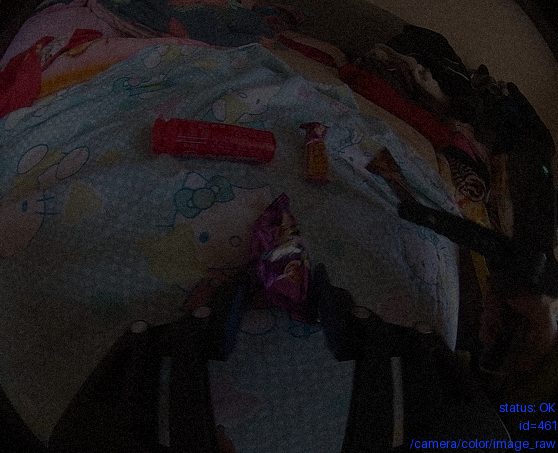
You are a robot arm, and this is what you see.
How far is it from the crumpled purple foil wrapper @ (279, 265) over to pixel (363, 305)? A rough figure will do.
7 centimetres
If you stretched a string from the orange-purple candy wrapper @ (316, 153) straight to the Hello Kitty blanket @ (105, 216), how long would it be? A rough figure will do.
18 centimetres
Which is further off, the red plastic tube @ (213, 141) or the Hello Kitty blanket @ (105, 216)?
the red plastic tube
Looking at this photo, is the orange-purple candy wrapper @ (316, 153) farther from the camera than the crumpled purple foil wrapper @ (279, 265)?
yes
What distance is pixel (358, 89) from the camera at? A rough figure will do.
63 centimetres
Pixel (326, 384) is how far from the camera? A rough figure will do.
9 centimetres
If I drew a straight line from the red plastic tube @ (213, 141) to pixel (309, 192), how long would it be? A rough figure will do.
9 centimetres
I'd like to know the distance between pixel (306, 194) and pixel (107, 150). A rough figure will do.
17 centimetres
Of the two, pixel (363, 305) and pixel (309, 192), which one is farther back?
pixel (309, 192)
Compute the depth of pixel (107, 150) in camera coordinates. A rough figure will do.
12 centimetres
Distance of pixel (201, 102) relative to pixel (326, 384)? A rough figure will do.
24 centimetres
